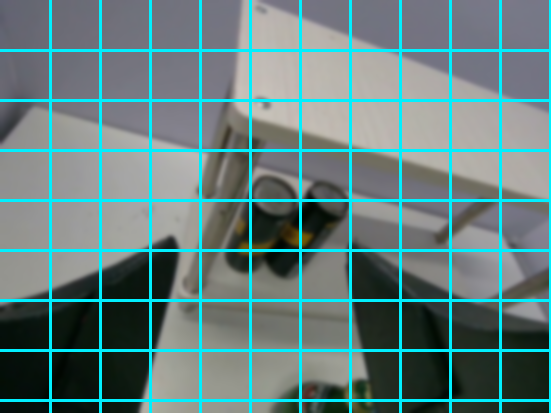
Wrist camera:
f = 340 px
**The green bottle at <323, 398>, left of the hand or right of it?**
Right.

